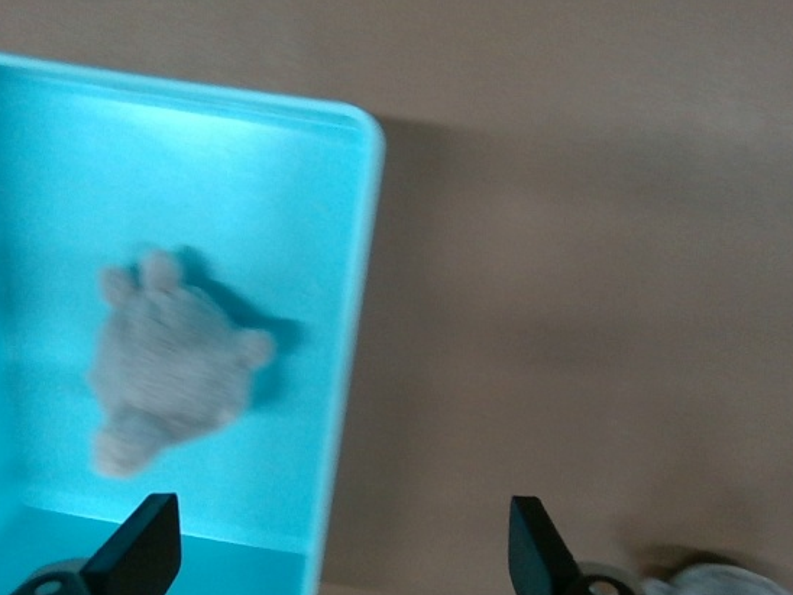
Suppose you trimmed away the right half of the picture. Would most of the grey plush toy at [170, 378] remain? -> yes
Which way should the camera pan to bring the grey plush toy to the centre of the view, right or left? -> left
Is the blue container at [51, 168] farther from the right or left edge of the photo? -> right
